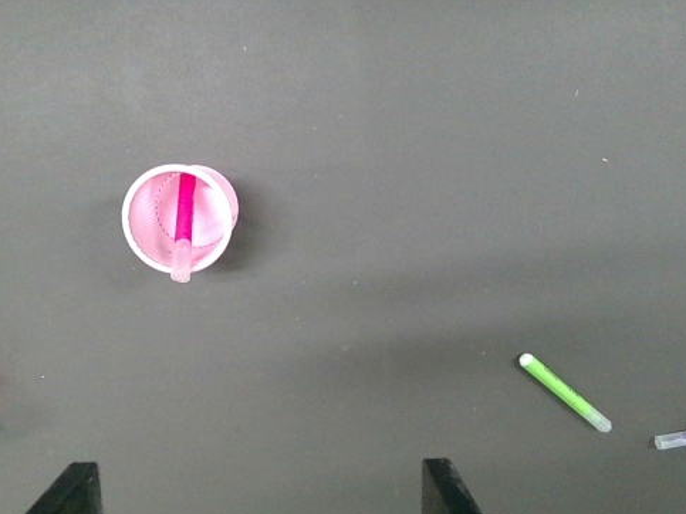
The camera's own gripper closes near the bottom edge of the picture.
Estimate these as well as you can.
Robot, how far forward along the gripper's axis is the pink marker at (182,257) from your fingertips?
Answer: 298 millimeters.
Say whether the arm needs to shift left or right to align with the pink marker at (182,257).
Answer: Left.
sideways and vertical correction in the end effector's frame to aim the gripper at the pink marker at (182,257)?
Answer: 86 millimeters to the left; 62 millimeters up.
